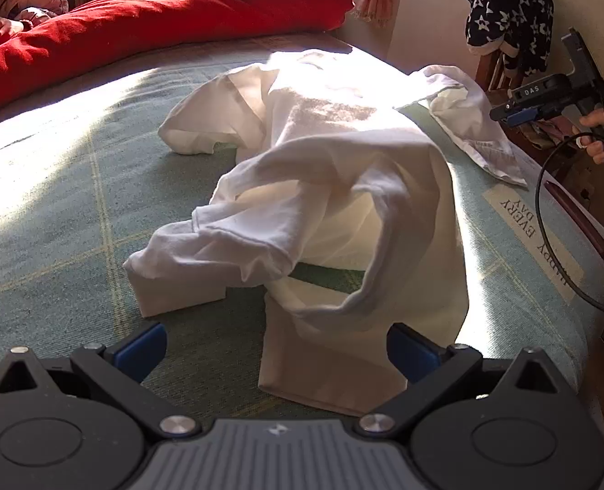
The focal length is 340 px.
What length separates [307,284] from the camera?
0.714 feet

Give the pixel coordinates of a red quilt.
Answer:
(171,6)

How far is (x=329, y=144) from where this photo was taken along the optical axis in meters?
0.148

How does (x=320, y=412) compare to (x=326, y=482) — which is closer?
(x=326, y=482)

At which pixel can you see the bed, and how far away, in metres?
[31,230], 0.218 metres

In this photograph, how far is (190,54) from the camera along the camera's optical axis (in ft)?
1.724

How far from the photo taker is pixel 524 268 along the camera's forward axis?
0.910 feet

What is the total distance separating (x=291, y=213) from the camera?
0.150 m

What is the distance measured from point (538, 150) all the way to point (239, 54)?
86.4cm

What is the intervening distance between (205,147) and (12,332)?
0.230m

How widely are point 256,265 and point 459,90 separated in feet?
1.427

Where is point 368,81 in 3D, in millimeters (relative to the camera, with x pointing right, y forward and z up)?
(119, 534, 284)

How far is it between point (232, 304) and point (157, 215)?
0.100 m

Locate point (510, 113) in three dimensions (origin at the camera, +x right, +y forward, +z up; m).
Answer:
(0.289, 0.376, 0.178)

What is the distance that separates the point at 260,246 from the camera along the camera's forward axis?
0.142 meters

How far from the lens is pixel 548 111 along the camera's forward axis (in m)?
0.353

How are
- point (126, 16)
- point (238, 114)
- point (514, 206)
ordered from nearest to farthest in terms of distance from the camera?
point (238, 114) < point (514, 206) < point (126, 16)

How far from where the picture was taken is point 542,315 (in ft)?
0.798

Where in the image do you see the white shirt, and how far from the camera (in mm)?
(326, 192), 160 mm

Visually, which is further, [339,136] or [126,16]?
[126,16]
